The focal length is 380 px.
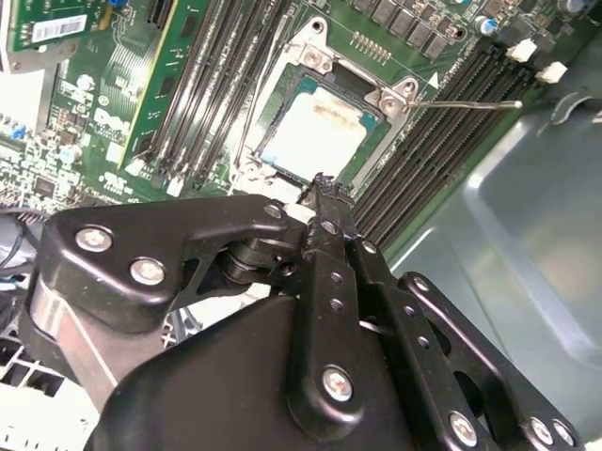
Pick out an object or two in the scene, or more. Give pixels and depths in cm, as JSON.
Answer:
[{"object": "thin locking lever", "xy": [470, 105], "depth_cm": 19.5}]

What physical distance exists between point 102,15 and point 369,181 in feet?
0.519

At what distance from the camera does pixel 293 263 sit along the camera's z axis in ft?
0.356

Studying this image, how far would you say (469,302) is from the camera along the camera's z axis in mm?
182

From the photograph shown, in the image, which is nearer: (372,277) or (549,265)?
(372,277)

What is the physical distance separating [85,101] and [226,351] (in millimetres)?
192

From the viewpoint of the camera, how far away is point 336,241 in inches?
4.68

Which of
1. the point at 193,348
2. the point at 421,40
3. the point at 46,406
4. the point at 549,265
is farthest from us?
the point at 46,406

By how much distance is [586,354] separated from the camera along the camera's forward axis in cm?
12.6

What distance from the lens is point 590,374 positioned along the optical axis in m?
0.122

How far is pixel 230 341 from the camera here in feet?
0.221

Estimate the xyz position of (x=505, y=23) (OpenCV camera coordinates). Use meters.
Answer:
(0.098, -0.095, 0.174)

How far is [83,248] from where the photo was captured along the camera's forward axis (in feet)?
0.216

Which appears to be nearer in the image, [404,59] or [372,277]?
[372,277]

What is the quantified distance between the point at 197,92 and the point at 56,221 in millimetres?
144

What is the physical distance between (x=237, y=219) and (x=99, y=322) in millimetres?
45

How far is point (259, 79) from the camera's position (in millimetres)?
192

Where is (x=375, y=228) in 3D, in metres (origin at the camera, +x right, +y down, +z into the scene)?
(0.049, 0.003, 0.242)
